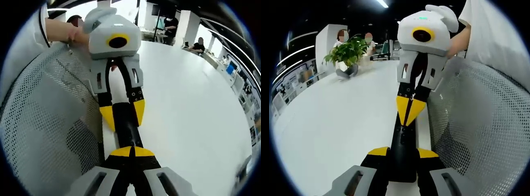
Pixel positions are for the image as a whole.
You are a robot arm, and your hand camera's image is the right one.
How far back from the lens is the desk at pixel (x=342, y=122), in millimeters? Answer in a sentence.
The camera is separated from the desk at pixel (x=342, y=122) by 166 mm.
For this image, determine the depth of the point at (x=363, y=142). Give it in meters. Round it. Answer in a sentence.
From the lens, the point at (x=363, y=142) is about 0.13 m away.
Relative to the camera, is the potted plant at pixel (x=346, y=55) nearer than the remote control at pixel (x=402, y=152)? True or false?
false
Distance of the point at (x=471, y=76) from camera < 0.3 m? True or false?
true
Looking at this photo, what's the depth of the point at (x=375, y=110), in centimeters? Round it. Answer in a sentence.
The point at (x=375, y=110) sits 21 cm from the camera.
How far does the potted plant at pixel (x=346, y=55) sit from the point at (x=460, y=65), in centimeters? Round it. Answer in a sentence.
distance from the point at (x=460, y=65) to the potted plant at pixel (x=346, y=55) is roughly 63 cm
